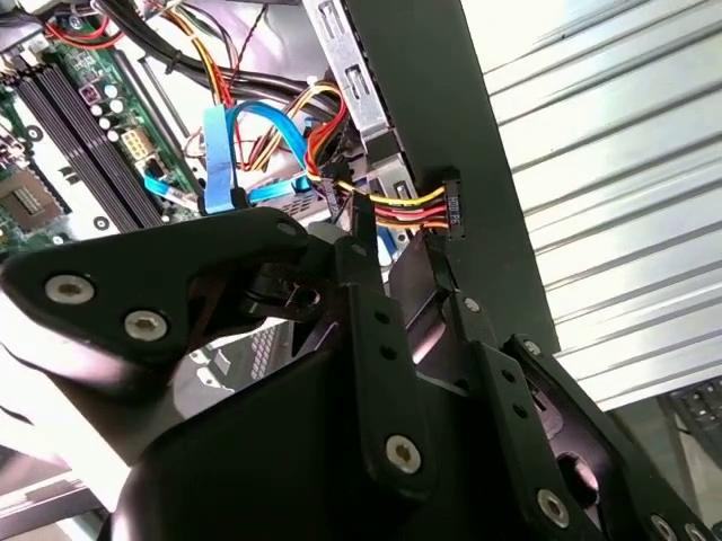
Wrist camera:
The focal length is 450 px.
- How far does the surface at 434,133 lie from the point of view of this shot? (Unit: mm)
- 169 mm
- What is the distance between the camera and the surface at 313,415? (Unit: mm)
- 73 mm
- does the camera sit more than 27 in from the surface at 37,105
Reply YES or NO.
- NO
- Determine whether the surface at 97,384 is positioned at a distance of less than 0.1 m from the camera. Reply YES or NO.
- YES
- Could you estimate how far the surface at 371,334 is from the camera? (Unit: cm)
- 8.4 cm
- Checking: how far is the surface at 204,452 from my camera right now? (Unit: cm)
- 6.0 cm
